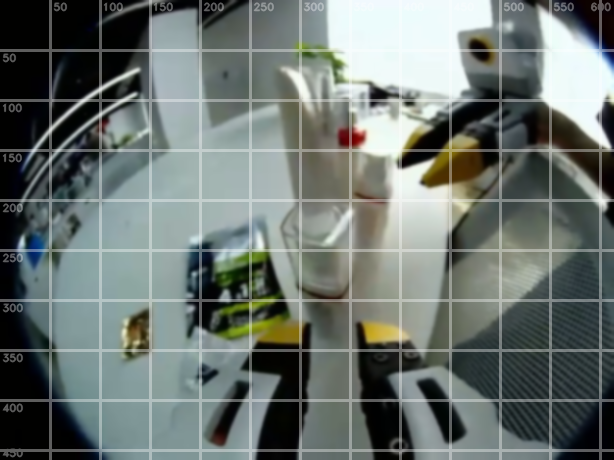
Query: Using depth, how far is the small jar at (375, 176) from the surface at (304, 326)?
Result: 11.4 centimeters
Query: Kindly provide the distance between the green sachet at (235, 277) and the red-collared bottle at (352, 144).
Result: 17.6 centimeters
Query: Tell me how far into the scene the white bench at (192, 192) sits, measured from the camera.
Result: 35.9 centimeters
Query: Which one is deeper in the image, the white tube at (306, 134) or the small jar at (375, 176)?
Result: the small jar
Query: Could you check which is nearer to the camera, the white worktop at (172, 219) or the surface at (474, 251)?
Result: the surface at (474, 251)
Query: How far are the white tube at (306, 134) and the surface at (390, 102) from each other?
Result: 88.0 centimeters
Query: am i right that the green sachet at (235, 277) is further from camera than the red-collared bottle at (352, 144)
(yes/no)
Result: yes
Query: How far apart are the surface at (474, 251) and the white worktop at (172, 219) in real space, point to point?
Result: 47.7 centimeters
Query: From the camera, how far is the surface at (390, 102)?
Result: 72.9 centimeters
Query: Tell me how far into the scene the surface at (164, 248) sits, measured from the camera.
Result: 24.3 centimeters
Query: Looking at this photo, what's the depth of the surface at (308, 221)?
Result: 14.1 centimeters
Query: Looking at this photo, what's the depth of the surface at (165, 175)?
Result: 46.7 centimeters
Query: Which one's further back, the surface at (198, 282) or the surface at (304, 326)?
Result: the surface at (198, 282)
